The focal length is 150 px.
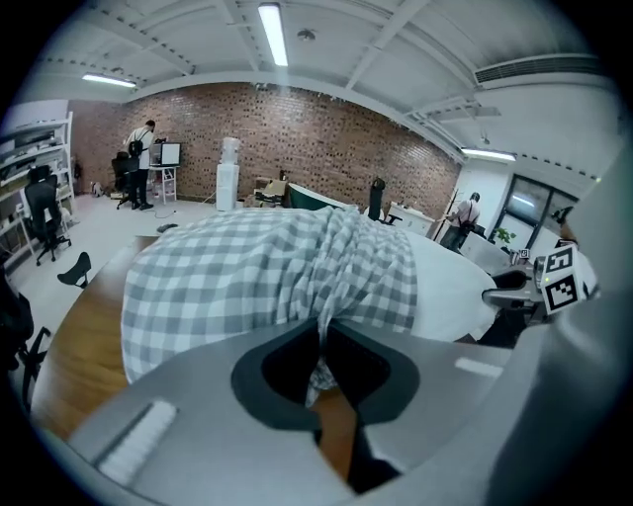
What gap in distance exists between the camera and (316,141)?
251.8cm

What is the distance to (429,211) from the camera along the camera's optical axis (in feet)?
12.071

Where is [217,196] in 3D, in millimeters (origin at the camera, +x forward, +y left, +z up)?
(2299, 1874, 978)

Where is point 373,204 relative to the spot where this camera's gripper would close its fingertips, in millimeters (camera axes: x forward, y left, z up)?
(2034, -771, 753)

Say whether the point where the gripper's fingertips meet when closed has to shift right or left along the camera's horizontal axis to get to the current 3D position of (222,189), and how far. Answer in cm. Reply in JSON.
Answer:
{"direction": "left", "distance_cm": 176.3}

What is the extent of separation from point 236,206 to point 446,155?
5272 mm

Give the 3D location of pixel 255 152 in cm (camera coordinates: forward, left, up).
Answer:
(242.4, 124.8, 185.9)

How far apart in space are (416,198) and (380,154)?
154.3 centimetres

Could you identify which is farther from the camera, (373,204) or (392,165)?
(392,165)

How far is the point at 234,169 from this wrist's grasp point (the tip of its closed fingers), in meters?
2.985

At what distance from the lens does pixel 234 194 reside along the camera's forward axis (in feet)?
8.100

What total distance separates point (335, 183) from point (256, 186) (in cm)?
156.6

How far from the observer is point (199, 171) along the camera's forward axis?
7.675 feet

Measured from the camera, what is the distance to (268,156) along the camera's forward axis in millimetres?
2508

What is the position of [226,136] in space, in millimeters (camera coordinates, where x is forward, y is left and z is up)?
(2161, 1811, 2161)

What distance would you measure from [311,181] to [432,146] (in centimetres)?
324.2

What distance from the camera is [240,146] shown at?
2315mm

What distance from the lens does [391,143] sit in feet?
8.861

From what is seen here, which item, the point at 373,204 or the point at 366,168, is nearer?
the point at 373,204

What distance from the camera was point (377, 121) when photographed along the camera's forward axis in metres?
2.431

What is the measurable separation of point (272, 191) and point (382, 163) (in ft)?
7.844

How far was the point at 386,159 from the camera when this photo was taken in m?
2.861

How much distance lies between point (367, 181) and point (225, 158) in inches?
111.37
